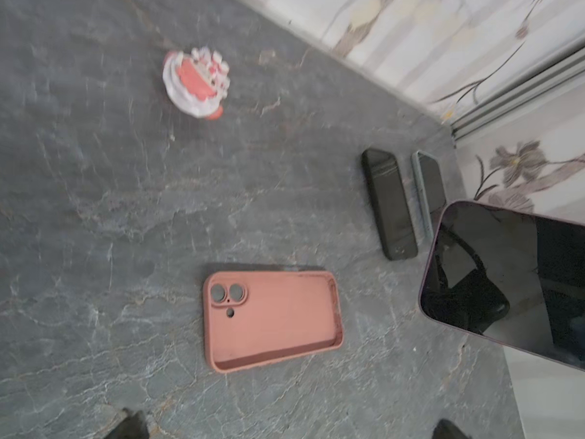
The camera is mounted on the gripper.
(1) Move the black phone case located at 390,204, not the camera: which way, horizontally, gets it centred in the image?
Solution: Left.
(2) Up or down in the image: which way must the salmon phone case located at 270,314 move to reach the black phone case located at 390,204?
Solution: Up.
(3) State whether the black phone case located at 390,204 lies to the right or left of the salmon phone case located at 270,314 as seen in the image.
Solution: Right.
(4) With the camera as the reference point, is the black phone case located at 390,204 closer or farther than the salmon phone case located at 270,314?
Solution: Farther.
